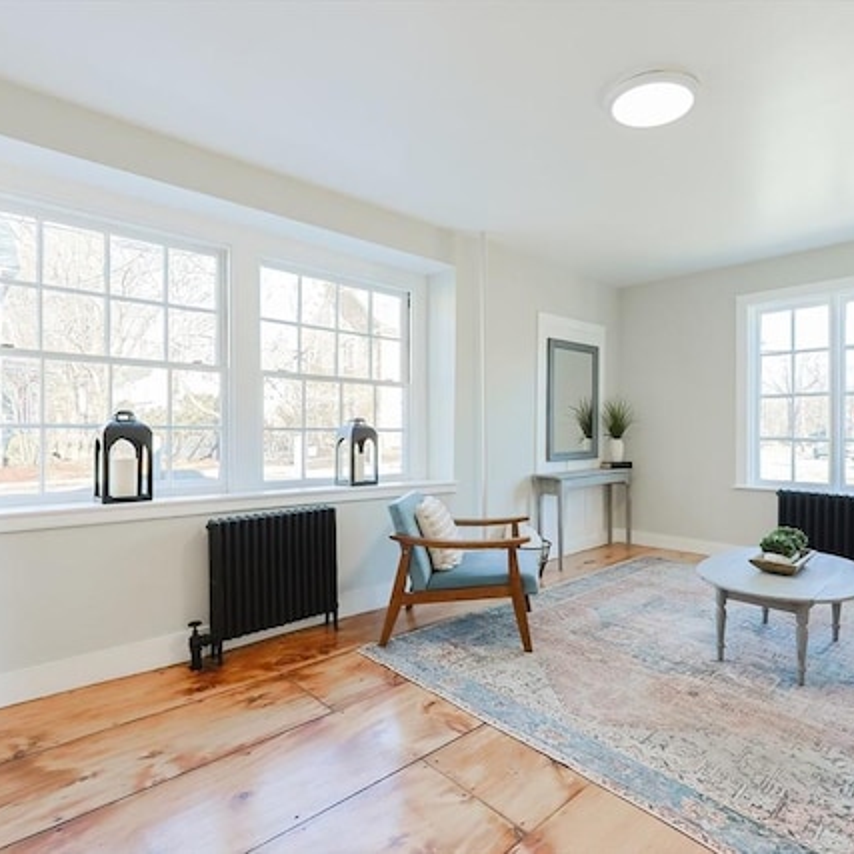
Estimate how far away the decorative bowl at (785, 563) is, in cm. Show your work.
Edges: (749, 561), (811, 558)
Real span ~ 30.6 cm
Span in the image = sqrt((811 - 749)**2 + (561 - 558)**2) = 62 px
Focal length ~ 550 px
Distance from the camera = focal length * real span / span in the image = 550 * 30.6 / 62 = 271.5 cm
